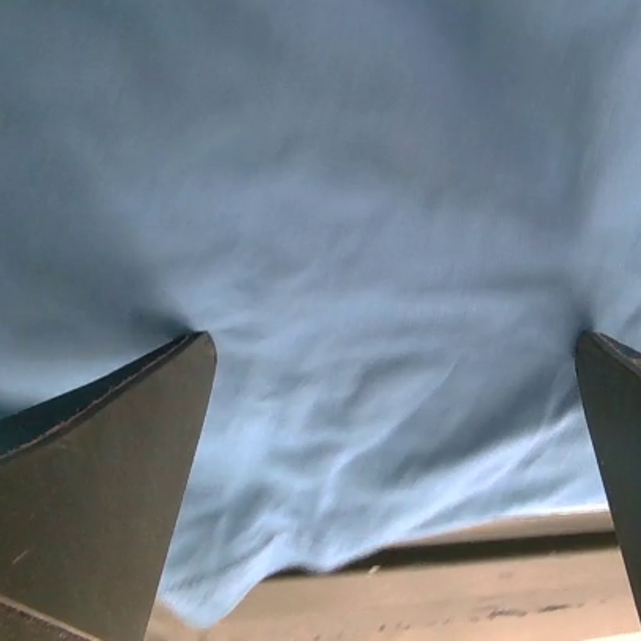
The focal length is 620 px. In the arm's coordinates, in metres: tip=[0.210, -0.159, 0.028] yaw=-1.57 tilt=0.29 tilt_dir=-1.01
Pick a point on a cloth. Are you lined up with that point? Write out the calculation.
Cloth: at (396, 169)
Where the gripper would land: (376, 349)
Error right in the image ≈ 0.006 m
Error up in the image ≈ 0.046 m
Image right, in the arm's axes = (cos(yaw), sin(yaw)) = (cos(-1.57), sin(-1.57)) = (0.001, -1.000)
Image up, in the arm's axes = (-sin(yaw), cos(yaw)) = (1.000, 0.001)
Move = error right × image right + error up × image up = 0.006 × (0.001, -1.000) + 0.046 × (1.000, 0.001) = (0.046, -0.006) m
Target = tip + move = (0.210, -0.159) + (0.046, -0.006) = (0.256, -0.165) m
Distance to move = √(0.046² + (-0.006)²) = 0.046 m
Lined up (within 0.02 m)? 0.046 ≥ 0.02, so no
